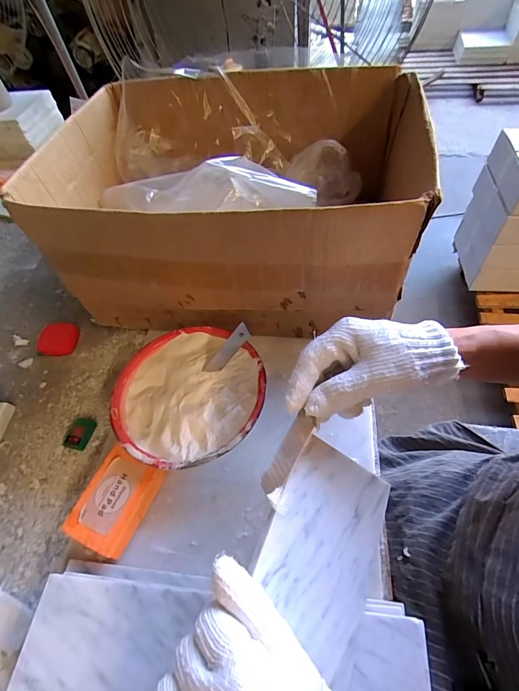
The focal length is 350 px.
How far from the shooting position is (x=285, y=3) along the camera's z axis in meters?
0.75

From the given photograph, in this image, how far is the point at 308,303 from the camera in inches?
15.49

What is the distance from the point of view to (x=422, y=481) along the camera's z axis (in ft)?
1.41

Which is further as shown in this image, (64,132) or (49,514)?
(64,132)

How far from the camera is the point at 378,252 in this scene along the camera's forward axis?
0.32 meters

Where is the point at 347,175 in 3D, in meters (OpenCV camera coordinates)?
(0.128, -0.248, 0.499)

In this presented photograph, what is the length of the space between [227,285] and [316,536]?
0.25 meters

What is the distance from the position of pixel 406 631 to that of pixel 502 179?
4.271ft

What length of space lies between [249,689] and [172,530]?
7.80 inches

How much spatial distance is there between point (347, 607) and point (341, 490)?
0.08 metres

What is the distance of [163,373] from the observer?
415 millimetres

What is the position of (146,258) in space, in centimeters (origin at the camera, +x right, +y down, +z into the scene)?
(-11.7, -9.1, 36.5)

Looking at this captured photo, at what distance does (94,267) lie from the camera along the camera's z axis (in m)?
0.40

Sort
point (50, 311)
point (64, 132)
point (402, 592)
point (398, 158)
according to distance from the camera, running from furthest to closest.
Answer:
point (50, 311), point (398, 158), point (64, 132), point (402, 592)

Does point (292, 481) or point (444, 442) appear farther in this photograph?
point (444, 442)

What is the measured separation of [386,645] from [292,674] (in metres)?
0.11

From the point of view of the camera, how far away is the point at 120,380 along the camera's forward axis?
0.41 meters

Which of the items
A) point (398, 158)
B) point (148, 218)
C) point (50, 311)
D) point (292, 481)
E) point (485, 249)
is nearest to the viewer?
point (292, 481)

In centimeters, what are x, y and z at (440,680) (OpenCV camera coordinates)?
(16.0, 29.7, 30.6)

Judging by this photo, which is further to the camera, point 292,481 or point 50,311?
point 50,311

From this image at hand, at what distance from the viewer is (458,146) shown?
192.4 centimetres

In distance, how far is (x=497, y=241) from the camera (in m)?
1.11

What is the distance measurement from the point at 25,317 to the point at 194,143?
1.263 ft
